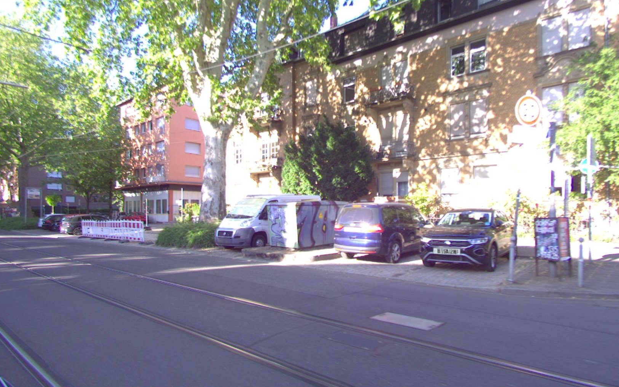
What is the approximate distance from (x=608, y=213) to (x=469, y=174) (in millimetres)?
6507

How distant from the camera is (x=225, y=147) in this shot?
18622 millimetres

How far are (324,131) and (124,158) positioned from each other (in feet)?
114

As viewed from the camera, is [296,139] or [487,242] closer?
[487,242]

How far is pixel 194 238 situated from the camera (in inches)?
613

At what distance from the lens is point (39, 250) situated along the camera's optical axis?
16.7 meters

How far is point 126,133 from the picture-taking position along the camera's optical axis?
43.9 meters

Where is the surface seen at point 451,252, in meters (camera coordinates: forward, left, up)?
(9.11, -3.43, -1.40)

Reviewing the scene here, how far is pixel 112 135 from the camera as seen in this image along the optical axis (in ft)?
140

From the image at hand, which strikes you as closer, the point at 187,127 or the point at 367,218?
the point at 367,218

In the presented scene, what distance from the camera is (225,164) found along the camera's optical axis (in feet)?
60.8

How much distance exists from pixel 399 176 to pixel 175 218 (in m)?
29.9

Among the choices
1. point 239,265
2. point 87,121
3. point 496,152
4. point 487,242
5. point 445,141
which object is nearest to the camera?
point 487,242

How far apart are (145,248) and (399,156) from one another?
1587 cm

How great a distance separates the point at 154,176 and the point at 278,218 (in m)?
38.0

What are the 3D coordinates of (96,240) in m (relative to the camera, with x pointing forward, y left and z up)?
(22.99, 12.95, -2.77)

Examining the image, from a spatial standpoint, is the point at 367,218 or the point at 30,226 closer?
the point at 367,218

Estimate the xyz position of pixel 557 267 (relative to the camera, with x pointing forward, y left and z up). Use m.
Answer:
(9.26, -6.11, -1.77)

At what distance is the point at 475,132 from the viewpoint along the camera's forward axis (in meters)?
21.3

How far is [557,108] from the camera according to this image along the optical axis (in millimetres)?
18646

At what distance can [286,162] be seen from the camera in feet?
82.0

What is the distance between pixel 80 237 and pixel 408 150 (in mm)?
23721

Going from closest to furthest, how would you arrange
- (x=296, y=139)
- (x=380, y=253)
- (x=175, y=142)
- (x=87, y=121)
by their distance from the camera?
(x=380, y=253), (x=296, y=139), (x=87, y=121), (x=175, y=142)
